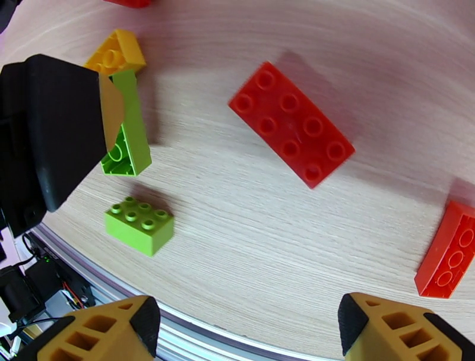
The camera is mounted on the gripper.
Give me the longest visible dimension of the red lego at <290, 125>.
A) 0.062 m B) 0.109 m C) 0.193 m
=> A
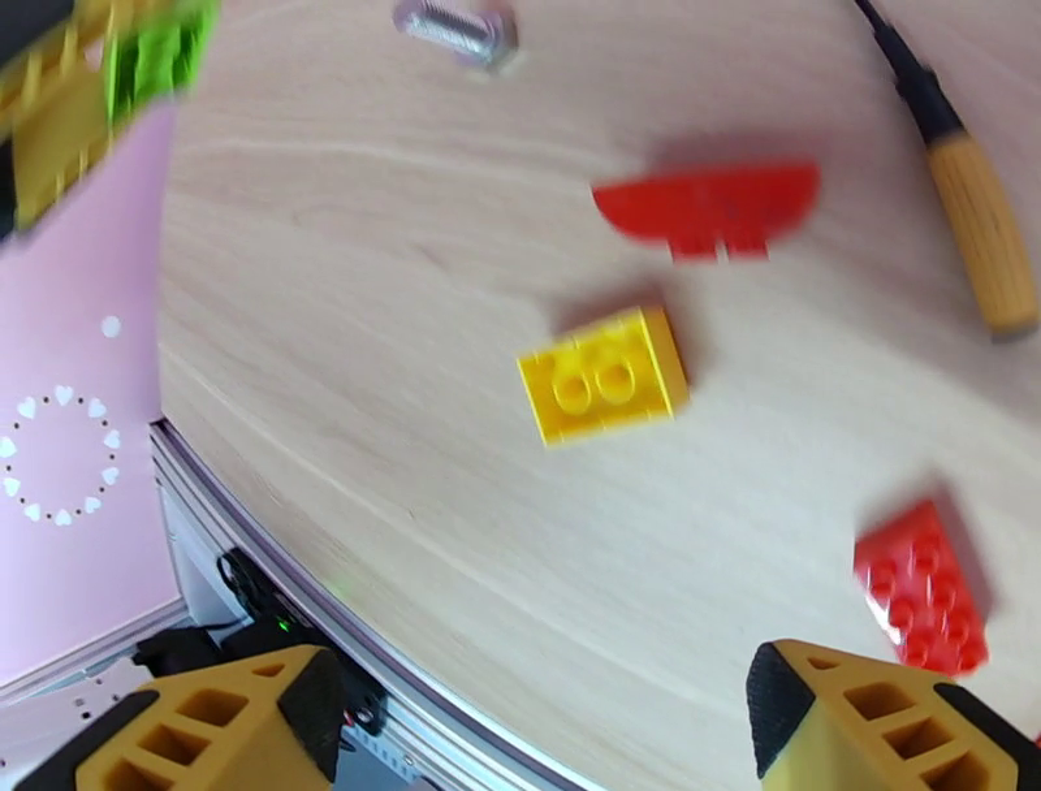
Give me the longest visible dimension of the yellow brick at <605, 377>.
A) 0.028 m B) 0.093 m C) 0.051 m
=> C
